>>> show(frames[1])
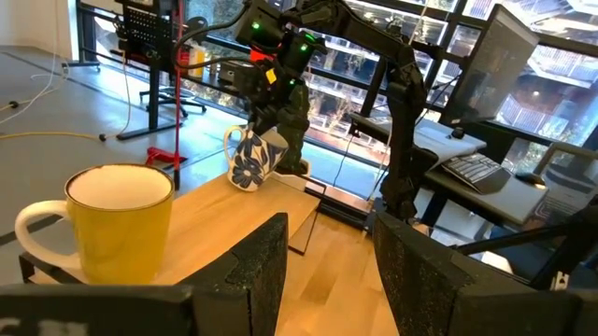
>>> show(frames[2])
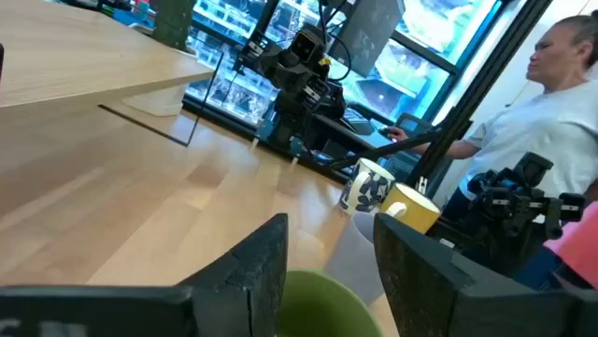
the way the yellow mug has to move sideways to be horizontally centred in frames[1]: right.
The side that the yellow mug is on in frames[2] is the right.
